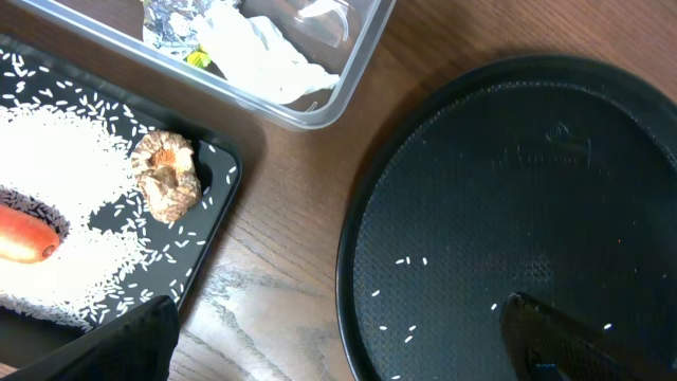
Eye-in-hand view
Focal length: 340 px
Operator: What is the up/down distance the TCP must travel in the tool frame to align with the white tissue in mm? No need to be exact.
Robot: up by 48 mm
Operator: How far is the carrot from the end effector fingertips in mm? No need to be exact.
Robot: 247 mm
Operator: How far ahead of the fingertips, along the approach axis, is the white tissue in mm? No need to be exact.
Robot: 187 mm
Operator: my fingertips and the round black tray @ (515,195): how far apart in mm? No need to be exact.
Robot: 248 mm
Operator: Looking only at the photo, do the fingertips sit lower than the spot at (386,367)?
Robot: no
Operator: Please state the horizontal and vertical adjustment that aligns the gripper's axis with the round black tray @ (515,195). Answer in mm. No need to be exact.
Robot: right by 148 mm, down by 59 mm
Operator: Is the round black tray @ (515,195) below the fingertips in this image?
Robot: no
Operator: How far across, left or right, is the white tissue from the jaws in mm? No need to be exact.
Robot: left by 58 mm
